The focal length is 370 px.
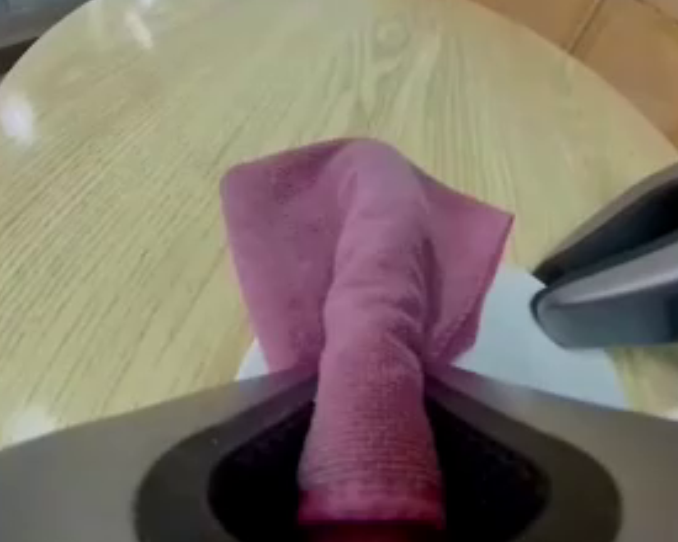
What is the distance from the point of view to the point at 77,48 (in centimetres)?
18.1

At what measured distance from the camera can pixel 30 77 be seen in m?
0.16

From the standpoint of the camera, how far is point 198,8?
0.23 meters

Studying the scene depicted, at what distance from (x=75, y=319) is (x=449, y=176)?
18.9 centimetres

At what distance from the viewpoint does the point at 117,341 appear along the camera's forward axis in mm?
123

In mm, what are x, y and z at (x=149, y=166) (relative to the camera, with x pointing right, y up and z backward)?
(-89, 45, -157)

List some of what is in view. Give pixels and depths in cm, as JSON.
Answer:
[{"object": "cloth", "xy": [363, 296], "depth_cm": 10.6}]

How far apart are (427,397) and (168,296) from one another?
96mm

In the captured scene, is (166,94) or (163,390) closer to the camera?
(163,390)

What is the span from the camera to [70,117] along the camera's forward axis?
0.16 m

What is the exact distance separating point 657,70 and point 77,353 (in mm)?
1007

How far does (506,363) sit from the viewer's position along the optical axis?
148mm

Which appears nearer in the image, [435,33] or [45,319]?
[45,319]

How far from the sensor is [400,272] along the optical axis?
0.11 m

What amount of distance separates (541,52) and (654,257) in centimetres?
37.9

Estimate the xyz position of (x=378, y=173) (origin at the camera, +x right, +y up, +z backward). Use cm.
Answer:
(1.4, 3.5, -13.0)

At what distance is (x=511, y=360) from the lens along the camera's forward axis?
0.14m

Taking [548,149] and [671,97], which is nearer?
[548,149]
